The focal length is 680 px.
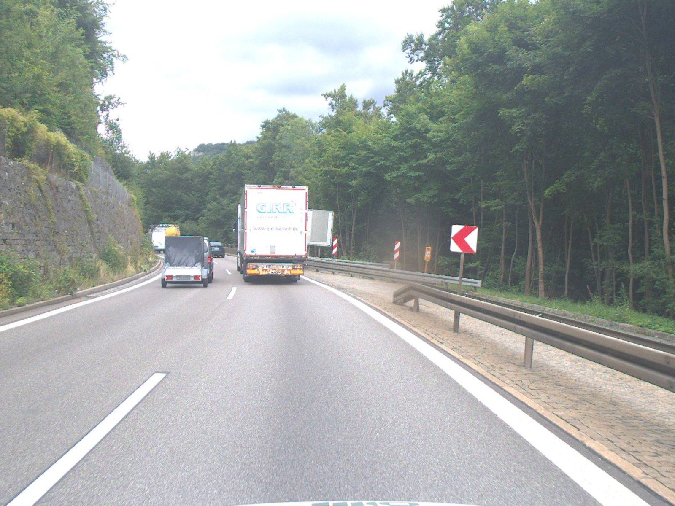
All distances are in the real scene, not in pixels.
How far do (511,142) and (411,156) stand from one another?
17654 mm

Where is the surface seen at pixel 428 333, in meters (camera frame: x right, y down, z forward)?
(1.65, 1.39, 12.39)

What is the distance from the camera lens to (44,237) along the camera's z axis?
21.5 metres

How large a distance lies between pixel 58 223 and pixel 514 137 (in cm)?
2047

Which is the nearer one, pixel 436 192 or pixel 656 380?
pixel 656 380

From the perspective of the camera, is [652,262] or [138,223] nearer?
[652,262]

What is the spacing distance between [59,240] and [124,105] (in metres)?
58.7

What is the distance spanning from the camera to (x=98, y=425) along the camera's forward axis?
5.92 metres

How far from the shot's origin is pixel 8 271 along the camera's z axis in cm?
1604

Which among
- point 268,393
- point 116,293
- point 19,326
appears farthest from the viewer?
point 116,293

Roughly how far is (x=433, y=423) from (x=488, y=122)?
97.4 ft

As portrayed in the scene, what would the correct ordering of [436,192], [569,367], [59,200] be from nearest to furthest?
[569,367] < [59,200] < [436,192]

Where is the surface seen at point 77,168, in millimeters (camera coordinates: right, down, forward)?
(-10792, -3332, 28106)

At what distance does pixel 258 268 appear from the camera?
88.9ft

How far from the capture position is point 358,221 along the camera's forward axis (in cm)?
6283

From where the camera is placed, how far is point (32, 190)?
69.6ft

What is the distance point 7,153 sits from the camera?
20.8 meters

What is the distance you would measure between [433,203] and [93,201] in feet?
90.0

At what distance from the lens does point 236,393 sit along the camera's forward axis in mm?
7153

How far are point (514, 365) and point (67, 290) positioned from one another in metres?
14.5

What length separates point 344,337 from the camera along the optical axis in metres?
11.7

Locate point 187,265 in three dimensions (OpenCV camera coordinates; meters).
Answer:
(-5.25, 0.41, 23.88)

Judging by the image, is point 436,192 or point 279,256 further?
point 436,192
